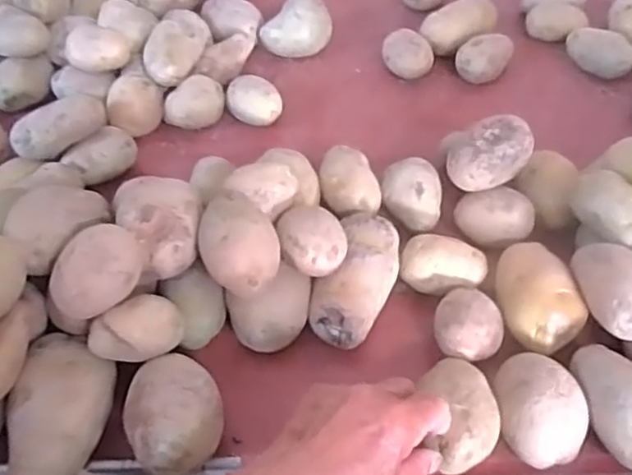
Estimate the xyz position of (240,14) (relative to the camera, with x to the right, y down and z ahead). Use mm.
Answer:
(-84, -247, 713)

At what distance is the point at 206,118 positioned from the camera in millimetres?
641

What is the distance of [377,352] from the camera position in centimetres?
50.4

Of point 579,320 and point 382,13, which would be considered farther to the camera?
point 382,13

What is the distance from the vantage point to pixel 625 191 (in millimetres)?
480

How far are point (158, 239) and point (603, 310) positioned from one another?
12.52 inches

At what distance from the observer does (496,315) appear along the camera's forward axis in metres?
0.475

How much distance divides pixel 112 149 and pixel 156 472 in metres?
0.310

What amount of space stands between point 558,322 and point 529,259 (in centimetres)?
5.2

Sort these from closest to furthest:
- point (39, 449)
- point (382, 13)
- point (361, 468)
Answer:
point (361, 468), point (39, 449), point (382, 13)

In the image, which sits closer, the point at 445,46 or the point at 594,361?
the point at 594,361

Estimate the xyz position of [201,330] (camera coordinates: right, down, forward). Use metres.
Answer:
(-0.085, 0.069, 0.478)

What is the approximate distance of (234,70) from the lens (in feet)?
2.239

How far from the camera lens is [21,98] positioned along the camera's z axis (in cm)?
63.9

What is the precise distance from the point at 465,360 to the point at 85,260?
0.882 feet

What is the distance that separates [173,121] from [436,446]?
15.46 inches

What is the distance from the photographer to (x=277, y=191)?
492 millimetres

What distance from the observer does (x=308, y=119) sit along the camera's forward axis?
0.669 meters

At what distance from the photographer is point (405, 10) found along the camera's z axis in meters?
0.793

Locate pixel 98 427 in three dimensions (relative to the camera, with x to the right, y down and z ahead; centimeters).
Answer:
(-14.2, 12.5, 42.2)

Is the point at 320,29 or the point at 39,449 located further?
the point at 320,29

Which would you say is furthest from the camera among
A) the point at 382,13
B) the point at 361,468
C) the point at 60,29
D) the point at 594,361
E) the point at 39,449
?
the point at 382,13

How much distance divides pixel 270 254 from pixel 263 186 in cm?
6.3
